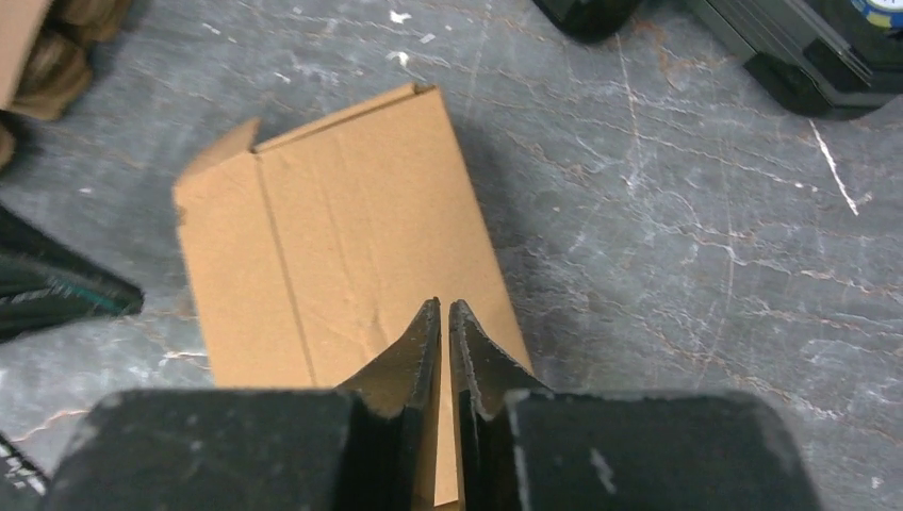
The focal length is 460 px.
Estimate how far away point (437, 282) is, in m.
0.20
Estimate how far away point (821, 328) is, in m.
0.21
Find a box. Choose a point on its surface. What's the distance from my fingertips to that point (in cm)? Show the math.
Where the fingertips would meet: pixel (444, 308), depth ≈ 15.0 cm
Box: pixel (333, 228), depth ≈ 20.4 cm
Forward = object depth − fingertip depth = 20.4 − 15.0 = 5.4 cm
Right of the fingertips ≈ -5.0 cm
Down from the fingertips ≈ -2.9 cm
Total distance = √(forward² + right² + down²) = √(5.4² + (-5.0)² + (-2.9)²) = 7.9 cm
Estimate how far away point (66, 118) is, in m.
0.30
